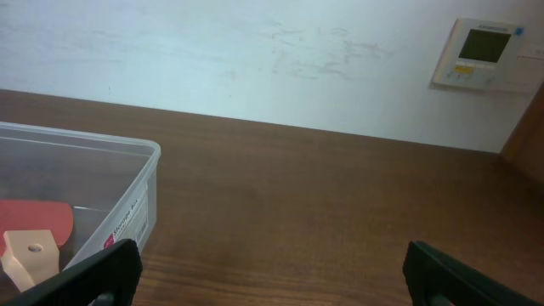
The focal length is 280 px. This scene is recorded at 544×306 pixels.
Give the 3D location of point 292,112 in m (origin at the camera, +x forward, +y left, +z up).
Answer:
(0.620, -0.052, 0.089)

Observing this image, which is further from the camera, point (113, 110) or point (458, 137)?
point (458, 137)

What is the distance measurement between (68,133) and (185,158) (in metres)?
0.194

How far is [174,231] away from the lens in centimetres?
32.2

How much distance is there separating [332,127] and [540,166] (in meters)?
0.429

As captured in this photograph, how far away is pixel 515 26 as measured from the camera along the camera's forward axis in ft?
1.717

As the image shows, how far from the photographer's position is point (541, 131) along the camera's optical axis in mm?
574

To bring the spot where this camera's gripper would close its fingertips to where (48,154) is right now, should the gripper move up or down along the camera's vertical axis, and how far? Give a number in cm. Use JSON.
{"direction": "up", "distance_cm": 3.3}

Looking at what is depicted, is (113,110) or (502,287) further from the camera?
(113,110)

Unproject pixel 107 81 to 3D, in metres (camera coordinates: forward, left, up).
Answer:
(0.591, 0.350, 0.153)

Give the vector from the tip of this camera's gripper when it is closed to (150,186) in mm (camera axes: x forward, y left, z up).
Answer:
(184, 120, 0)

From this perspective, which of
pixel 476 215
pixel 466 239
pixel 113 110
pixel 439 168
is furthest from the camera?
pixel 113 110

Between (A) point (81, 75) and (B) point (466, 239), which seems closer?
(B) point (466, 239)

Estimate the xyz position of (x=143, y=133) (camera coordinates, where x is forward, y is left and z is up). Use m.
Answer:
(0.518, 0.238, 0.036)

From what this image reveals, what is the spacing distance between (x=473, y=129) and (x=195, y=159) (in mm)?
621

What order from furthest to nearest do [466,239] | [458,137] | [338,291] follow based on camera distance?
[458,137] → [466,239] → [338,291]

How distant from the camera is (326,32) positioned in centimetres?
53.8

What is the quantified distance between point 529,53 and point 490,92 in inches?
3.63

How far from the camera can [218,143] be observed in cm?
52.3

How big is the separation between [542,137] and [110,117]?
0.894m

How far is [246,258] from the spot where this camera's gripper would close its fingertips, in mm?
224

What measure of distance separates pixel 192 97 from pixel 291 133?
23.2 centimetres

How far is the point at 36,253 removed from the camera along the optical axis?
0.237m

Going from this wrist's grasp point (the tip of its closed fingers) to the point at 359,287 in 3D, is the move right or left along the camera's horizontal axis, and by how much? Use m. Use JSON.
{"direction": "right", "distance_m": 0.094}

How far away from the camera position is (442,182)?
0.503 metres

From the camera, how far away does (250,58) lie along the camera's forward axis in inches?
22.20

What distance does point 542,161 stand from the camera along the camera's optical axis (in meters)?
0.563
